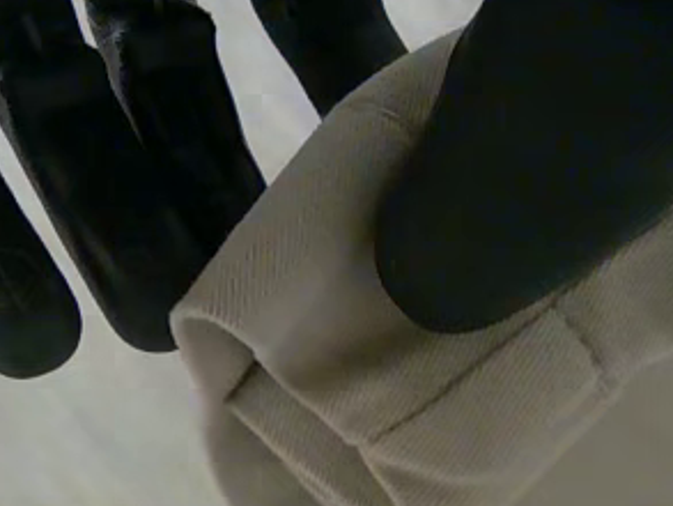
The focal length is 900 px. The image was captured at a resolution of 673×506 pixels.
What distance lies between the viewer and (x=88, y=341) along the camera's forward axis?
1.885 ft

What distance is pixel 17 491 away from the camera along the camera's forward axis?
0.533 meters

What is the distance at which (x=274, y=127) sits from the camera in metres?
0.650

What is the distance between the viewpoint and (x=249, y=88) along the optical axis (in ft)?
2.166

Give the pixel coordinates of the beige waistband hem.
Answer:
(492, 399)

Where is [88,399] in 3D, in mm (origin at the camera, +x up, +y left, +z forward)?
(-93, 158, 560)

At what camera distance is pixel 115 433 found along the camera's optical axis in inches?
21.78

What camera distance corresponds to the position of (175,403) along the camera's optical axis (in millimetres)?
565

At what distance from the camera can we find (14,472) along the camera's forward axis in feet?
1.761

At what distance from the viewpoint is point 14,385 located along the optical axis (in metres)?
0.558
